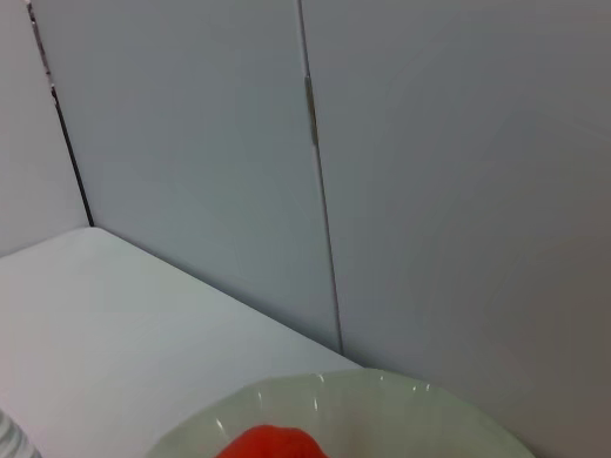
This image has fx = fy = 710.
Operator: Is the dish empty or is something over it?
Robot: Something red is in or over it
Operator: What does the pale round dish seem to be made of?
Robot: It seems to be made of smooth ceramic or plastic.
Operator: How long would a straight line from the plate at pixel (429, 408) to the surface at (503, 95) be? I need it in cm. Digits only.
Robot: 18.0
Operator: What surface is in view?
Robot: A plain white tabletop
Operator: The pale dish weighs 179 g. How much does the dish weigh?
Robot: 179 g
